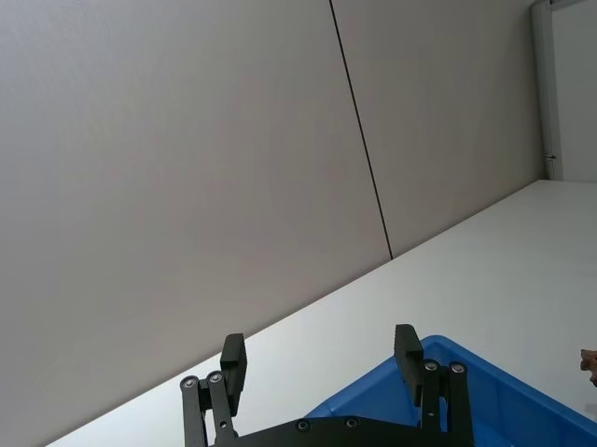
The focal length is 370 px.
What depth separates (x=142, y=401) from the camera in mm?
463

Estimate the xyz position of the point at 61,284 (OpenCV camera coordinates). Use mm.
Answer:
(-270, 75, 412)

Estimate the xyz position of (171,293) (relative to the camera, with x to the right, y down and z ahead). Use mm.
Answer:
(-167, 98, 475)

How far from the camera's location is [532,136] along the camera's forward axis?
2.516 feet

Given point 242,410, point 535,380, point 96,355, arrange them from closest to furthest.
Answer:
point 535,380 < point 242,410 < point 96,355

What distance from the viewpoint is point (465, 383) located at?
14.2cm

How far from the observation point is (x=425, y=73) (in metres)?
0.62

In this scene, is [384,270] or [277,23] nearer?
[277,23]

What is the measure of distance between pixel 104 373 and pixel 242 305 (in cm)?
19.0

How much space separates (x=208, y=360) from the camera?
508 millimetres

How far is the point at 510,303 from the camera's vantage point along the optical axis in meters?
0.46

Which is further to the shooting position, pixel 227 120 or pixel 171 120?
pixel 227 120

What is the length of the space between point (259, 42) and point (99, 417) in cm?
52.5

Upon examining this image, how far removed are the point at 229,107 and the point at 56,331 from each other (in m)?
0.34

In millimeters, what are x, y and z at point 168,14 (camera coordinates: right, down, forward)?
(-158, -245, 437)

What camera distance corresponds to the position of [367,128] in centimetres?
58.8

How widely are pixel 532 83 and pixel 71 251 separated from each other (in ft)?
2.81

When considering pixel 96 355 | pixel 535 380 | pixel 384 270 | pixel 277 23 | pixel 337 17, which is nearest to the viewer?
pixel 535 380

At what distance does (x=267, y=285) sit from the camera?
54.1 cm

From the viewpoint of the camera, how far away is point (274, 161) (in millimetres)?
522

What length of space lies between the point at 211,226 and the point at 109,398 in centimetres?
24.8

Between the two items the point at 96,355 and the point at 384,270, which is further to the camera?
the point at 384,270

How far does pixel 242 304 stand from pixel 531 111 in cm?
69.4
